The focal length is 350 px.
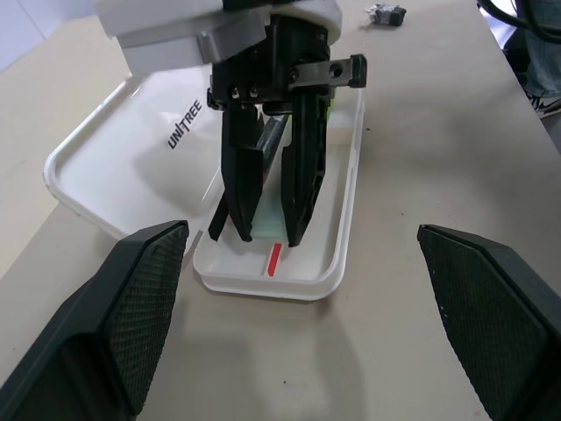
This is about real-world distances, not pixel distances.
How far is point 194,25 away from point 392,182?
172mm

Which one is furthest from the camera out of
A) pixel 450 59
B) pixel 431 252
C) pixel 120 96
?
pixel 450 59

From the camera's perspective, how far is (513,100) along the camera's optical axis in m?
0.269

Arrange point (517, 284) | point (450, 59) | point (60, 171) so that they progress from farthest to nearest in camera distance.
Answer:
point (450, 59) → point (60, 171) → point (517, 284)

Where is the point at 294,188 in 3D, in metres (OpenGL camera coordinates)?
(0.007, 0.011, -0.165)

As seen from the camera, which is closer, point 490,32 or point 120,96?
point 120,96

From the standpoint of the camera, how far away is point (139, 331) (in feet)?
0.229

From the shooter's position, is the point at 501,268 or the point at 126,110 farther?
the point at 126,110

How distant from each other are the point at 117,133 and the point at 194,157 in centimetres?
5.4

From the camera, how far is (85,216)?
0.174m

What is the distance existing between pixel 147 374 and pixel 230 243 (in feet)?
0.505

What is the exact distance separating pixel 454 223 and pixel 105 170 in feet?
0.665

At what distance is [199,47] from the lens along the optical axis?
10.8 cm

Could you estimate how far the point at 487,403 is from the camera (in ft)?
0.233

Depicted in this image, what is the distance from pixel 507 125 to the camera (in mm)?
251

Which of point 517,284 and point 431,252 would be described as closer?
point 517,284

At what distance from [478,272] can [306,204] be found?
0.100 meters

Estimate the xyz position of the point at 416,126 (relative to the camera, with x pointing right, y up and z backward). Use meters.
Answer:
(0.109, 0.067, -0.272)

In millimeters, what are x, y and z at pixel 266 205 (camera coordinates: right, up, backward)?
(-8, 3, -210)

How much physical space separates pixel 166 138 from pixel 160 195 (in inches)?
1.68

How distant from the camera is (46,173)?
0.542 feet

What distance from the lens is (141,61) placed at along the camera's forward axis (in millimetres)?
118

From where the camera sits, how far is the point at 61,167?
17.2 cm
